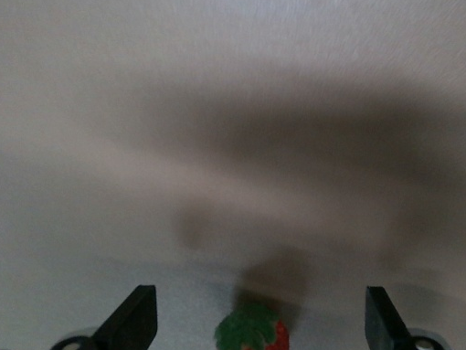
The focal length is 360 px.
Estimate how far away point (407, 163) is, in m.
0.136
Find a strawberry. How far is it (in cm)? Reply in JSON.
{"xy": [251, 338], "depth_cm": 14.0}
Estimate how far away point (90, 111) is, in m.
0.137
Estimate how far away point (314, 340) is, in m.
0.168
